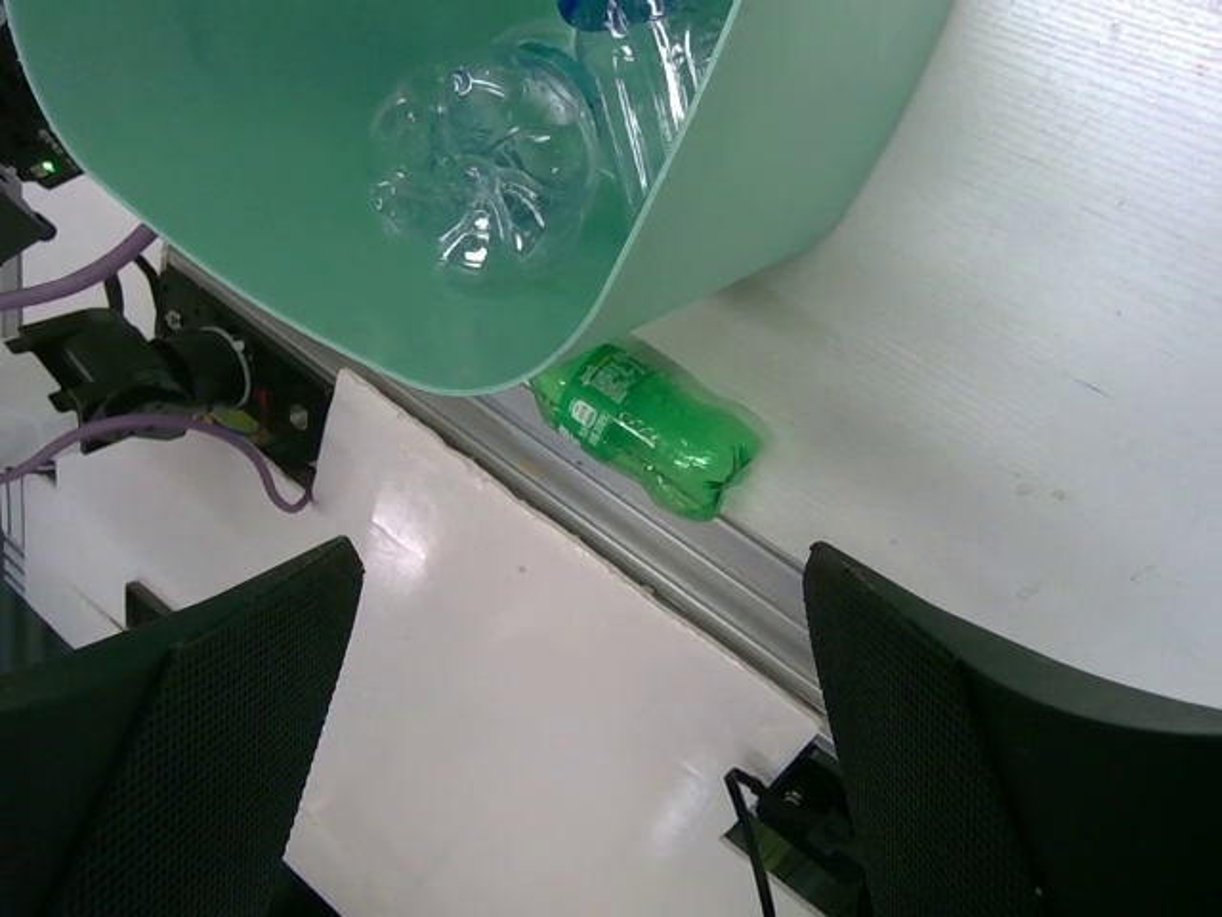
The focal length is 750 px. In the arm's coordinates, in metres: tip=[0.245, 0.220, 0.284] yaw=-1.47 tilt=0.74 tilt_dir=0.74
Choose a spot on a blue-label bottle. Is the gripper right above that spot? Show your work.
Blue-label bottle: pixel (640, 48)
Spot straight below the gripper: (856, 357)
Error right in the image ≈ -0.067 m
Error up in the image ≈ 0.123 m
Image right, in the arm's axes = (cos(yaw), sin(yaw)) = (cos(-1.47), sin(-1.47)) = (0.101, -0.995)
Image up, in the arm's axes = (-sin(yaw), cos(yaw)) = (0.995, 0.101)
Move = error right · image right + error up · image up = -0.067 · (0.101, -0.995) + 0.123 · (0.995, 0.101) = (0.116, 0.079) m
Goal = tip + move = (0.245, 0.220) + (0.116, 0.079) = (0.361, 0.299) m
Length of the move = √(0.116² + 0.079²) = 0.140 m
Lined up (within 0.02 m)? 0.140 ≥ 0.02, so no
